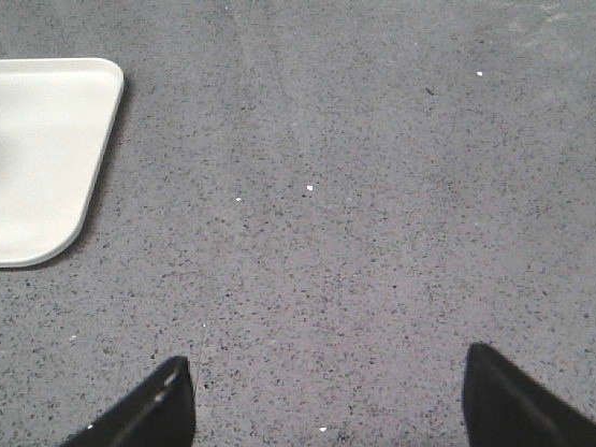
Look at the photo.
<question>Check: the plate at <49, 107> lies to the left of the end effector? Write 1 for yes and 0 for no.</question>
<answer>1</answer>
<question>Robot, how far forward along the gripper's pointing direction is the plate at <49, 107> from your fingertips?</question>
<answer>0.358 metres.</answer>
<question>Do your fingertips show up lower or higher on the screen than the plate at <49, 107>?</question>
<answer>Lower.</answer>
